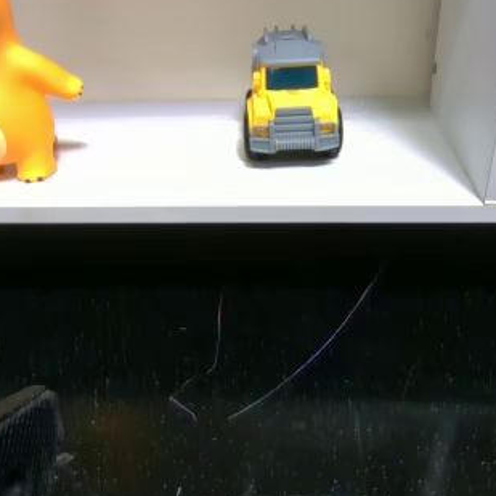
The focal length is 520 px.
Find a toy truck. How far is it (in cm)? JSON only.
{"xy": [294, 114], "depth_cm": 31.8}
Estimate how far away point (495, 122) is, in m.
0.275
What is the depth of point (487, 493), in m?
0.249
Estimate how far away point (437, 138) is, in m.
0.366
